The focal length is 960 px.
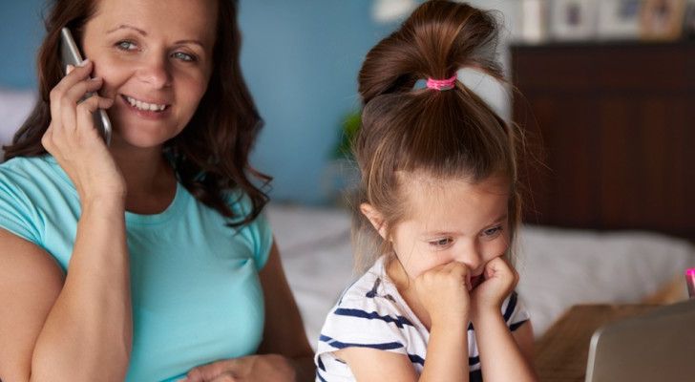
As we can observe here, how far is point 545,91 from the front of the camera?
4.79m

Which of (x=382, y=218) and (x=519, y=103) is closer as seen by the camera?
(x=382, y=218)

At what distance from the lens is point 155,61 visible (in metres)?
1.44

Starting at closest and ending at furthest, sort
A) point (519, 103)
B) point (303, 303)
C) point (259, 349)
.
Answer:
1. point (259, 349)
2. point (303, 303)
3. point (519, 103)

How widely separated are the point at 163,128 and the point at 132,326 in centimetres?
31

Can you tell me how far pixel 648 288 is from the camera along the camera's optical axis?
10.2 feet

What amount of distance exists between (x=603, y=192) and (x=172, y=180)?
3.54 metres

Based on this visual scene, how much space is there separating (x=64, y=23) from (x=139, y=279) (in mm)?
412

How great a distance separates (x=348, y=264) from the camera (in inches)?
124

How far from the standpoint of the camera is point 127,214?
1.50 meters

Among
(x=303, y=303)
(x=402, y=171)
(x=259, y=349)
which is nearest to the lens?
(x=402, y=171)

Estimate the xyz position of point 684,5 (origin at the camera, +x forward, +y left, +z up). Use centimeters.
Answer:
(461, -161, 89)

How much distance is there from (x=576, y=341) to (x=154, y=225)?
717 millimetres

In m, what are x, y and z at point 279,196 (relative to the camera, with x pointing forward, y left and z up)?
(5.02, 0.36, -0.03)

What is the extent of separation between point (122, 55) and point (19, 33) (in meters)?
2.53

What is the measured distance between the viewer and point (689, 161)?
4.63 meters

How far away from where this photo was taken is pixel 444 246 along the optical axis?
3.97ft

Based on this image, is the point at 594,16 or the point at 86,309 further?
the point at 594,16

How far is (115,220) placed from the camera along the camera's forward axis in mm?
1320

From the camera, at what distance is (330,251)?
3.35 metres

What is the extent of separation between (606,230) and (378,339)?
3885mm

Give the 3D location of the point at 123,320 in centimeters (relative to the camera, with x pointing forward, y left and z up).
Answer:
(131, 30, -18)

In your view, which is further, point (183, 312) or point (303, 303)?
point (303, 303)
